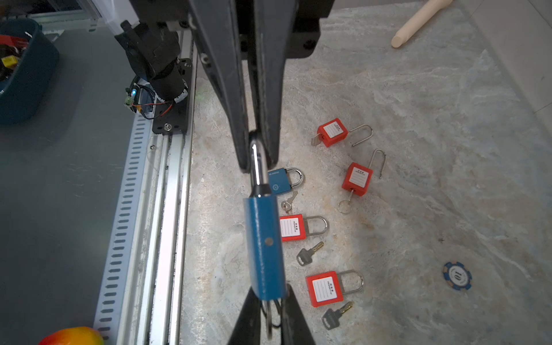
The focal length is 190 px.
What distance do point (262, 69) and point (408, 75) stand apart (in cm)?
54.0

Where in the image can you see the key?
[269, 319]

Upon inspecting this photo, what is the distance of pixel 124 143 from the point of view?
1.336ft

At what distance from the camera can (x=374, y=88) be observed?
43.9 centimetres

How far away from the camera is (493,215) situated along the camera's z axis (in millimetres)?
335

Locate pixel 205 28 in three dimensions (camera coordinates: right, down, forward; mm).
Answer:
(-20, -50, 66)

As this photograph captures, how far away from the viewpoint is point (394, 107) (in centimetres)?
42.0

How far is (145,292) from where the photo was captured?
31.2 centimetres

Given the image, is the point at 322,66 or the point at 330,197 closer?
the point at 330,197

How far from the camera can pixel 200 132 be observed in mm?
415

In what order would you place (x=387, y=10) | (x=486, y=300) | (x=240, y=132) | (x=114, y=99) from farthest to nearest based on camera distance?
(x=387, y=10)
(x=114, y=99)
(x=486, y=300)
(x=240, y=132)

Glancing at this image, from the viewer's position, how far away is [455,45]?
47.6 cm

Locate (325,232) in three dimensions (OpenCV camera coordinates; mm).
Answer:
(102, 76, 335)

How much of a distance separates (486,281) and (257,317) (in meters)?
0.427

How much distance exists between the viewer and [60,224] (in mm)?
353

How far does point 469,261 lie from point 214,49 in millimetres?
452

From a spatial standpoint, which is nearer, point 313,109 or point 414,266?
point 414,266

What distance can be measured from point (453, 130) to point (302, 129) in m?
0.308
